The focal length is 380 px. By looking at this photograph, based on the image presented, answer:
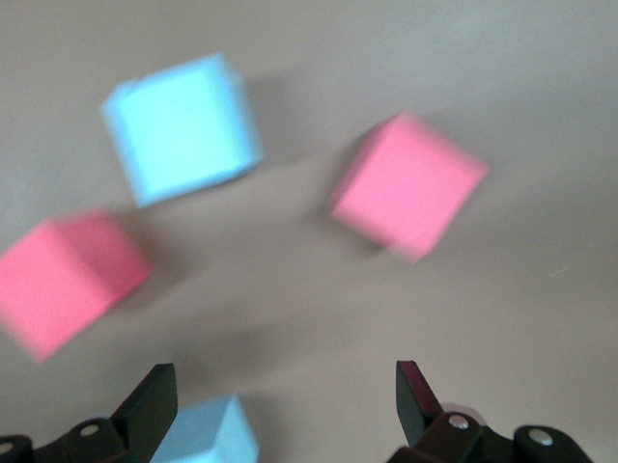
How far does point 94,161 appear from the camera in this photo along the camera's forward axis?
0.861ft

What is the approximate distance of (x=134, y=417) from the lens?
0.114m

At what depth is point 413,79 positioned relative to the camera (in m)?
0.253

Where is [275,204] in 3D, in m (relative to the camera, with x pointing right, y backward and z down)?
(-0.026, -0.270, -0.021)

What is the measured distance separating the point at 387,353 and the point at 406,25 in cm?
23.8

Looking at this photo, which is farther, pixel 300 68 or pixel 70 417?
pixel 70 417

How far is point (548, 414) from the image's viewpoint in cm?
30.7

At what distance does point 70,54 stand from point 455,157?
0.258 m

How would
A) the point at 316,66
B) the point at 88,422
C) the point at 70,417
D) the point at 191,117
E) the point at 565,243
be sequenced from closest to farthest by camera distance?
1. the point at 88,422
2. the point at 191,117
3. the point at 316,66
4. the point at 565,243
5. the point at 70,417

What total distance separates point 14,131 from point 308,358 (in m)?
0.269

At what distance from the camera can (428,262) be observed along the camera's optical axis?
279 mm

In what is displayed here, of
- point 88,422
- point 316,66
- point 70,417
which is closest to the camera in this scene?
point 88,422

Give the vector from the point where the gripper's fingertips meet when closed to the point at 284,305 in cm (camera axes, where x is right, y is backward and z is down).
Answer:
(-1.0, -12.2, -0.5)

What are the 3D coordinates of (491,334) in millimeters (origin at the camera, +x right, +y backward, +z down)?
(141, -292, 80)

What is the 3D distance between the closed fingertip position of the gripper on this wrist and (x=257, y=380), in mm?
150

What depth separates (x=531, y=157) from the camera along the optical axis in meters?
0.264

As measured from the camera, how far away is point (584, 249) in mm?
277

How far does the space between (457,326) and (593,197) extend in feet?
0.448

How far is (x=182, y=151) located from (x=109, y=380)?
0.205 metres

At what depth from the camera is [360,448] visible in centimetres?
31.3

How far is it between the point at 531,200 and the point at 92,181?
317 mm

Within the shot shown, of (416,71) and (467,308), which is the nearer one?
(416,71)

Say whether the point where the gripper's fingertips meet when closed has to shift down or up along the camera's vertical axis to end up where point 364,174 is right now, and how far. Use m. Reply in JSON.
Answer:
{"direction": "up", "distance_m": 0.093}

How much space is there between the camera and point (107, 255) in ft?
0.821

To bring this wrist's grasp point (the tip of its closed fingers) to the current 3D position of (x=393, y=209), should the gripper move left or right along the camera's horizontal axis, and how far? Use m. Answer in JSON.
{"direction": "right", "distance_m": 0.058}

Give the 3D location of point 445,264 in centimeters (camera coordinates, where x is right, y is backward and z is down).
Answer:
(10.1, -28.0, 2.4)

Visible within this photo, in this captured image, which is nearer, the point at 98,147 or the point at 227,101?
the point at 227,101
